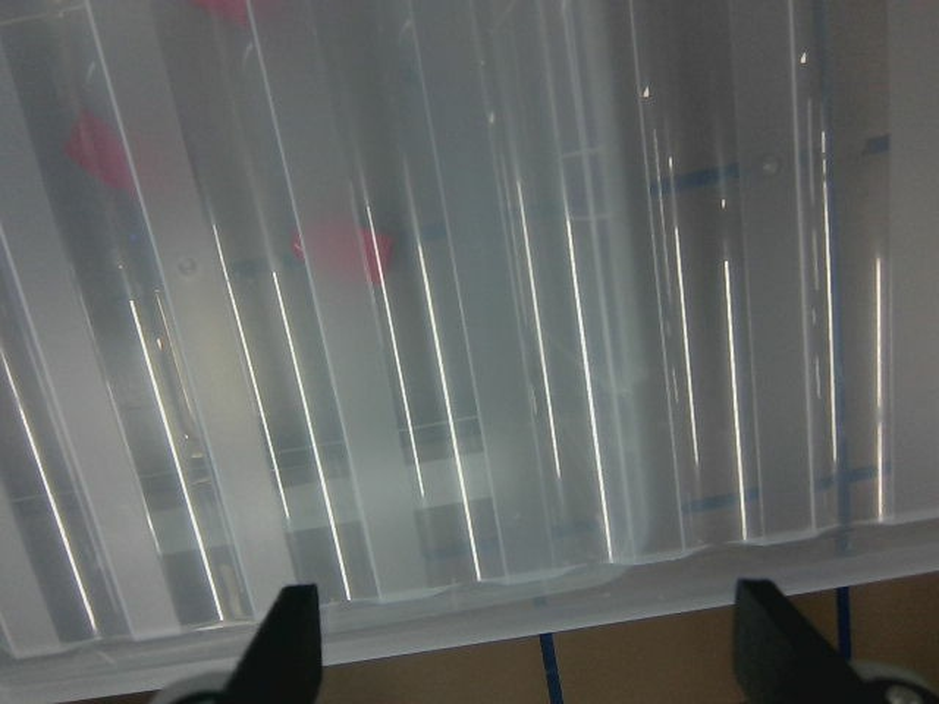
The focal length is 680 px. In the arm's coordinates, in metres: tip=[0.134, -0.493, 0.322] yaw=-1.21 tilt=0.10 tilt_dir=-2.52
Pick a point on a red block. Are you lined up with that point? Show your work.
Red block: pixel (96, 147)
Spot straight below the gripper: (491, 415)
Gap right in the image: about -0.161 m
Gap up in the image: about 0.121 m
Image right, in the arm's axes = (cos(yaw), sin(yaw)) = (cos(-1.21), sin(-1.21)) = (0.353, -0.936)
Image up, in the arm's axes = (-sin(yaw), cos(yaw)) = (0.936, 0.353)
Move = gap right * image right + gap up * image up = -0.161 * (0.353, -0.936) + 0.121 * (0.936, 0.353) = (0.056, 0.193) m
New position = tip + move = (0.134, -0.493) + (0.056, 0.193) = (0.190, -0.300) m
Distance to move = sqrt(0.056^2 + 0.193^2) = 0.201 m
Lined up (within 0.02 m)? 0.201 >= 0.02, so no
